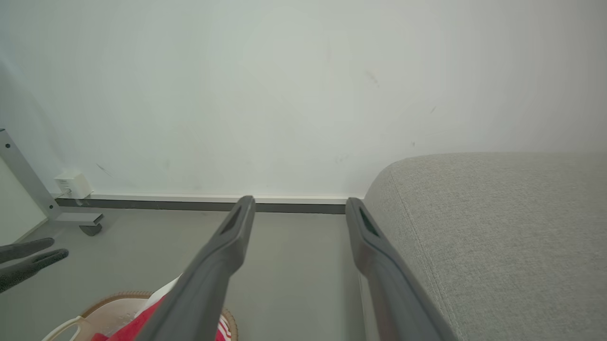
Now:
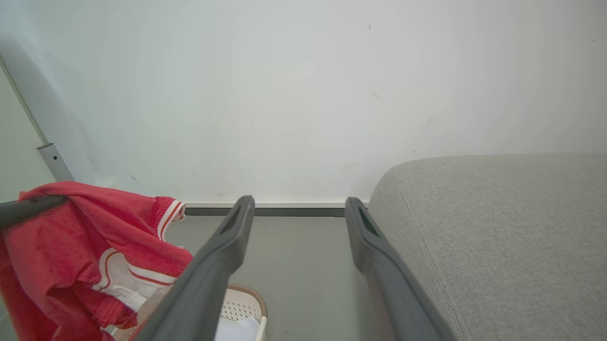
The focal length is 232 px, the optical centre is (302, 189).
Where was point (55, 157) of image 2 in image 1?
[8, 145]
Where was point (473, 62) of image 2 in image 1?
[486, 42]
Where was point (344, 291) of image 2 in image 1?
[331, 301]
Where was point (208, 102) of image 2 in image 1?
[179, 82]
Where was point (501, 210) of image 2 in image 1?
[533, 231]
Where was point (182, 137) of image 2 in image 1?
[152, 123]
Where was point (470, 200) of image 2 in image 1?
[491, 214]
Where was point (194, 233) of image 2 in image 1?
[169, 230]
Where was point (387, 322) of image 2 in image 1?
on the gripper
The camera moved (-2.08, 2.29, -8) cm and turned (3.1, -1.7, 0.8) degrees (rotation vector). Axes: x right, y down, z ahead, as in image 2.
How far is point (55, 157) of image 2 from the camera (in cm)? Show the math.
Match in image 1: (8, 145)
Lens distortion: too large to triangulate
Depth by eye ≈ 71.4 cm
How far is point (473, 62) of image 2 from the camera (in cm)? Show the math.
Match in image 1: (486, 42)
Lens distortion: too large to triangulate
Depth by eye ≈ 56.5 cm
